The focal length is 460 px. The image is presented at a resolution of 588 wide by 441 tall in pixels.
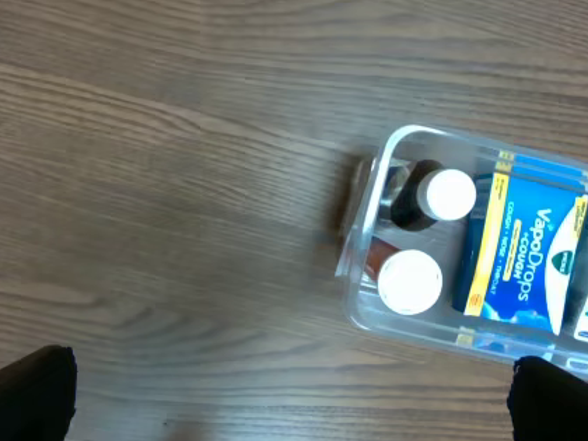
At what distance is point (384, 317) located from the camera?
0.364 meters

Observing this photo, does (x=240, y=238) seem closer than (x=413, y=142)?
No

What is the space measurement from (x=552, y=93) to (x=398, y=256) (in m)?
0.254

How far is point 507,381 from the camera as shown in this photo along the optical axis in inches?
15.65

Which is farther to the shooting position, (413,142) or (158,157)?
(158,157)

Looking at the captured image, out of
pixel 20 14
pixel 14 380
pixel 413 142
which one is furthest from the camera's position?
pixel 20 14

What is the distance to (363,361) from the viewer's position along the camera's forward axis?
38.6cm

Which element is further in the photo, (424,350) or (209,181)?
(424,350)

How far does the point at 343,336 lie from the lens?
38.3cm

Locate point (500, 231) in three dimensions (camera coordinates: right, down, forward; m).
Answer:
(0.158, 0.009, 0.347)

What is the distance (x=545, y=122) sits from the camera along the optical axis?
383mm

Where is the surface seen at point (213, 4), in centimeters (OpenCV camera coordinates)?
(-6.4, -17.0, 35.4)

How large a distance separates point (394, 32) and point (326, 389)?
0.987 feet

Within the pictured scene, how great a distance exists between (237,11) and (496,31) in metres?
0.214

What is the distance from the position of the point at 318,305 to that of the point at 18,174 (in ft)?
0.852

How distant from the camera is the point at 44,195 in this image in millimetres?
354

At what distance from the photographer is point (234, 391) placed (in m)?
0.378

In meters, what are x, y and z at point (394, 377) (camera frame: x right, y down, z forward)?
(0.085, 0.133, 0.389)

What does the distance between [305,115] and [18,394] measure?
0.316 m

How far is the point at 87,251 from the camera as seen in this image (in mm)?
360

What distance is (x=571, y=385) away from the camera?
79mm

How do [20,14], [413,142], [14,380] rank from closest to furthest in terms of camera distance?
[14,380], [413,142], [20,14]
